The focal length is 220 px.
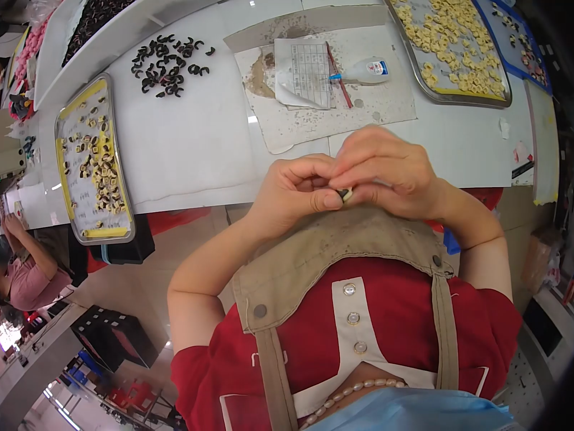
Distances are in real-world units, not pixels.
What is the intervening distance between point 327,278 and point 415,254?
89 millimetres

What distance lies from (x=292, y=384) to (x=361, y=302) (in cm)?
10.2

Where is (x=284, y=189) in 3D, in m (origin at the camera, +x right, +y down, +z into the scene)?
(-0.002, -0.025, 0.212)

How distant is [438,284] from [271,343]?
0.535 ft

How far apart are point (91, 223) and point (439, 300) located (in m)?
0.627

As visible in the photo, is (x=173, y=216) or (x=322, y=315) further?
(x=173, y=216)

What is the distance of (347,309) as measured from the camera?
0.196 m

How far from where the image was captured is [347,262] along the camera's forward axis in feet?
0.692

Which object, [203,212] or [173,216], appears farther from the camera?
[203,212]

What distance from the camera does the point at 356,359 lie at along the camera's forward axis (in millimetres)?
151

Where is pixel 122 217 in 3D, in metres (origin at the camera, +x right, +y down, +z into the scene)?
(-0.319, 0.003, 0.344)

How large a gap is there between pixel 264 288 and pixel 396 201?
0.151 m

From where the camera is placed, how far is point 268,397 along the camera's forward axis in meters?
0.132

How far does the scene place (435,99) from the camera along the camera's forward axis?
0.773 feet

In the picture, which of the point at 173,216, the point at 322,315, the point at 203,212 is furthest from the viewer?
the point at 203,212

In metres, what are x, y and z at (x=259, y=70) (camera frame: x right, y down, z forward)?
(-0.033, -0.200, 0.254)

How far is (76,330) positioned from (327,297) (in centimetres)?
281.8

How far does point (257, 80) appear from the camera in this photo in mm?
261

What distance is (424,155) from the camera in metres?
0.154

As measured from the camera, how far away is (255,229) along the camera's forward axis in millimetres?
229

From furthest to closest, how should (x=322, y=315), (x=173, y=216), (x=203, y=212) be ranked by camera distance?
(x=203, y=212) → (x=173, y=216) → (x=322, y=315)

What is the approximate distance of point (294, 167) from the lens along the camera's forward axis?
0.206 meters
